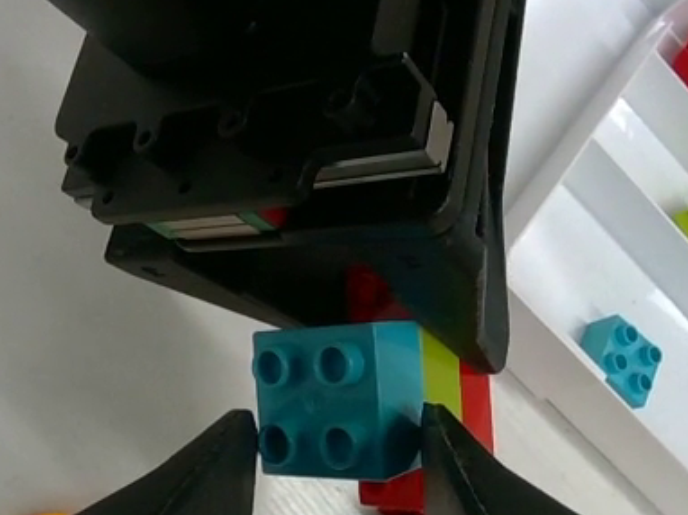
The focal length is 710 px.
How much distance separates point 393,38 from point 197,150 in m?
0.039

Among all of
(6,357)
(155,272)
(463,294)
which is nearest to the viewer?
(463,294)

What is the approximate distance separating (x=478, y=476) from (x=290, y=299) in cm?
8.1

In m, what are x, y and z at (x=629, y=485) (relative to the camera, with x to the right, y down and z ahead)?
(0.135, 0.107, 0.322)

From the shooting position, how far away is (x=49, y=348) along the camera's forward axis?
242 millimetres

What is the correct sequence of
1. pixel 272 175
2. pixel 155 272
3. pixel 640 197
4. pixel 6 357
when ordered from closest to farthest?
pixel 272 175 < pixel 155 272 < pixel 6 357 < pixel 640 197

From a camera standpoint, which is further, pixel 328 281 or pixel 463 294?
pixel 328 281

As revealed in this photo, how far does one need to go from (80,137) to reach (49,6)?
0.582ft

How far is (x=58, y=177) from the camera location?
0.265 meters

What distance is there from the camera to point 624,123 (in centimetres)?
39.7

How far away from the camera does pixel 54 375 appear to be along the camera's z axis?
0.240 metres

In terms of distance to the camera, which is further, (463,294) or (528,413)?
(528,413)

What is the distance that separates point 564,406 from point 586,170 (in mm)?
117

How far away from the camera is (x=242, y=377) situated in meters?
0.266

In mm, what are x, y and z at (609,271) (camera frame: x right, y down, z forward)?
(134, 7, 357)

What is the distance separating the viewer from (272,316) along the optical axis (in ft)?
0.562

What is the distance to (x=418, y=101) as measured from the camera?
0.335 ft

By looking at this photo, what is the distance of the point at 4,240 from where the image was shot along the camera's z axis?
24.9 cm

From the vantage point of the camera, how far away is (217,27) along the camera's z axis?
118mm

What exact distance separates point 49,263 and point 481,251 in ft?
0.593

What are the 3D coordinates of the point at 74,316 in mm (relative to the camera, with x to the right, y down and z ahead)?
(-94, 21, 249)

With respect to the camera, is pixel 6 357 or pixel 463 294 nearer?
pixel 463 294

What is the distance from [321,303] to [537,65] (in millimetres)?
261
